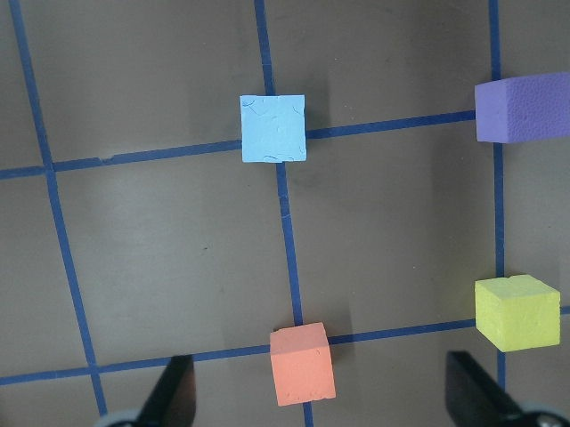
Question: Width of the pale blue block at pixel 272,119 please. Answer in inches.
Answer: 2 in

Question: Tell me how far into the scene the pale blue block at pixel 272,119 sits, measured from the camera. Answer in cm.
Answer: 38 cm

